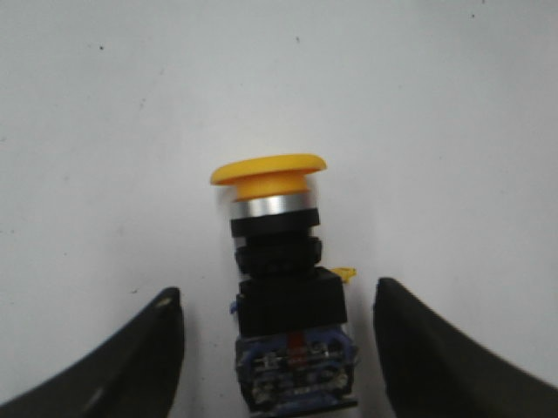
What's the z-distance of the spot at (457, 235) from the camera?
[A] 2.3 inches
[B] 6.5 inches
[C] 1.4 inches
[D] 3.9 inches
[B]
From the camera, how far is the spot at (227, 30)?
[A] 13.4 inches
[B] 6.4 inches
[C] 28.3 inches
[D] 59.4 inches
[B]
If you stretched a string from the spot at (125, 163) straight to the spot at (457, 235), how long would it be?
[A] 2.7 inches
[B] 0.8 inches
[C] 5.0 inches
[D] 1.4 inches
[C]
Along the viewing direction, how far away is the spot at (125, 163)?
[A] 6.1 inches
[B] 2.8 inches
[A]
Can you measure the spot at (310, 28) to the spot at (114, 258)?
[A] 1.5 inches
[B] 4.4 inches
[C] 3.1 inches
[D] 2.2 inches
[B]
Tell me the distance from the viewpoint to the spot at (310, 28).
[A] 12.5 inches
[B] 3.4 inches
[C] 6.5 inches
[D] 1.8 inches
[C]
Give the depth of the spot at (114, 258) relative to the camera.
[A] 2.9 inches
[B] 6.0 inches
[B]
